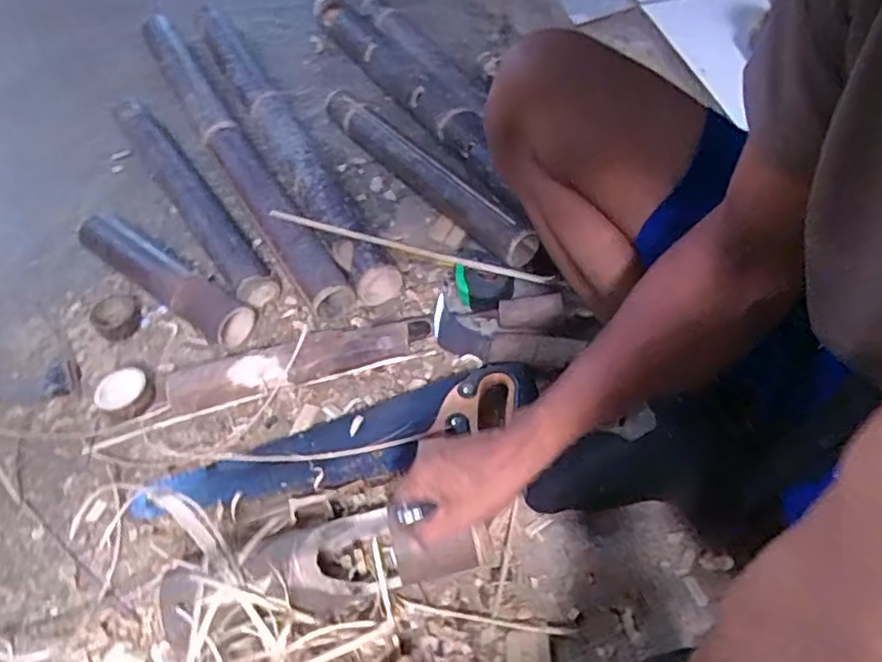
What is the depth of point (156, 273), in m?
0.808
